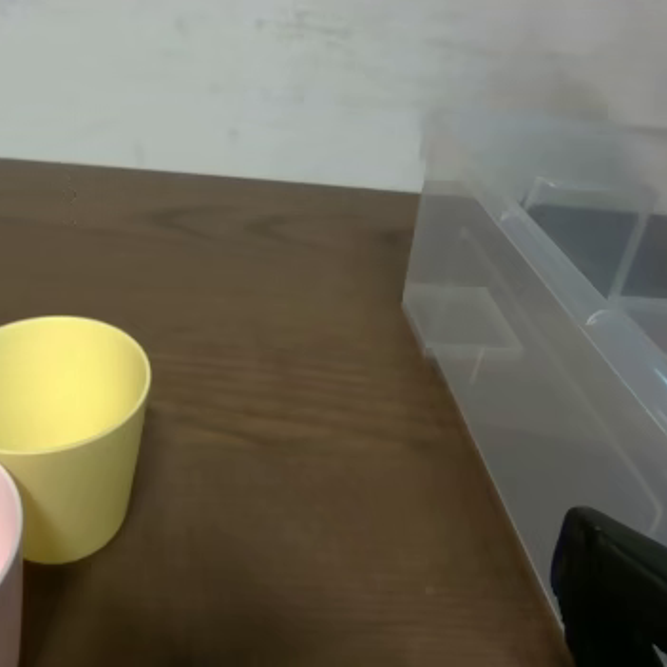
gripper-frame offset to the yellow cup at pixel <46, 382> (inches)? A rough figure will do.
You'd move 4 inches to the left, 3 inches down and 6 inches forward.
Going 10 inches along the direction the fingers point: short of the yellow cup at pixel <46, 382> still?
no
